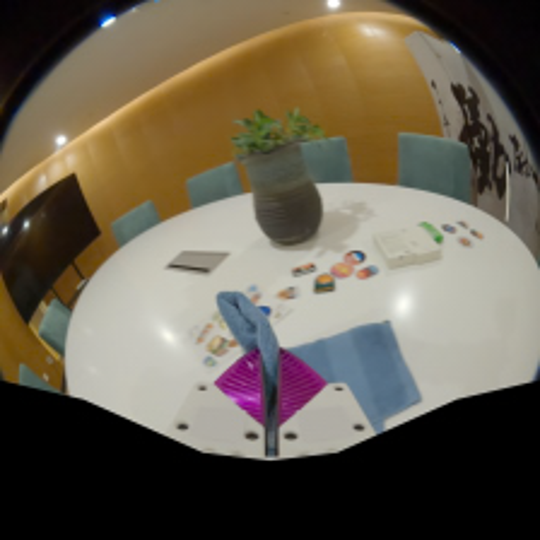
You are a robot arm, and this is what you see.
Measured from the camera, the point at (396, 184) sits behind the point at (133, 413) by 1.78 m.
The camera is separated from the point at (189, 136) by 2.38 m.
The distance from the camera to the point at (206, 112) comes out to 2.21 m.
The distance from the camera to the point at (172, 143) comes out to 2.39 m.
